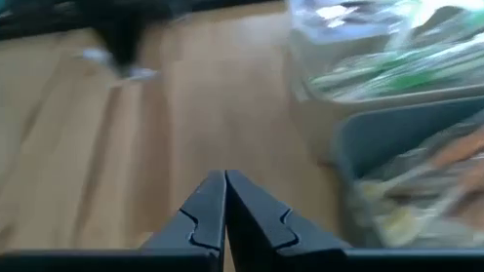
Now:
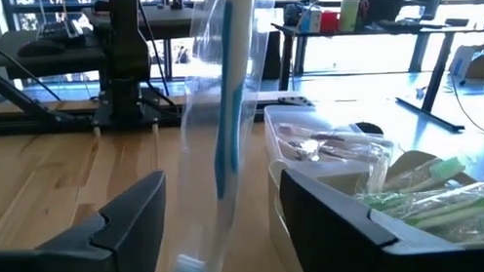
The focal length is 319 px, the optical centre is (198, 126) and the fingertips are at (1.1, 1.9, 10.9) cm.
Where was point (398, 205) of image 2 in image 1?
[415, 60]
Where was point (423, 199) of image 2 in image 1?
[442, 51]
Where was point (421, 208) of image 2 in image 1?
[437, 60]
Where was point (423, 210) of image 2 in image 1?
[440, 62]
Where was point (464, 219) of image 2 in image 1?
[482, 66]
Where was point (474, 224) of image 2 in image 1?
out of view
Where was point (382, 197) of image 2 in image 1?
[400, 54]
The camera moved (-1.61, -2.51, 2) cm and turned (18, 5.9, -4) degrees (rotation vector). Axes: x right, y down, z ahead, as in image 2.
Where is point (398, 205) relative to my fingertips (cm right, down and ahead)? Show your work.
In image 1: (415, 60)
Lens distortion: small
With the camera's turn undone = (415, 60) rotated by (-18, -5.9, 4) degrees = (369, 175)
Parallax in y = 175 − 205 = -30 px
Pixels from centre = 175 − 126 = 49 px
Depth = (focal length × move down − pixels from centre × move ahead) / parallax = (319 × (-2.51) − 49 × 2) / (-30) = (-800.69 − 98) / (-30) = -898.69 / (-30) = 30.0 cm
Right of the camera ≈ 19.0 cm
Down from the camera ≈ 7.5 cm
Offset = (right, down, depth) − fingertips = (19.0, 7.5, 30.0) − (1.1, 1.9, 10.9) = (17.9, 5.6, 19.1) cm
Would closing now pinch that exact spot? no
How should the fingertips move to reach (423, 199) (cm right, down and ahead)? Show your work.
In image 1: (442, 51)
Lens distortion: small
With the camera's turn undone = (442, 51) rotated by (-18, -5.9, 4) degrees = (391, 169)
Parallax in x = 391 − 423 = -32 px
Pixels from centre = 391 − 198 = 193 px
Depth = (focal length × move right − pixels from centre × move ahead) / parallax = (319 × (-1.61) − 193 × 2) / (-32) = (-513.59 − 386) / (-32) = -899.59 / (-32) = 28.1 cm
Right of the camera ≈ 20.1 cm
Down from the camera ≈ 6.5 cm
Offset = (right, down, depth) − fingertips = (20.1, 6.5, 28.1) − (1.1, 1.9, 10.9) = (19.0, 4.6, 17.2) cm
Would closing now pinch that exact spot? no
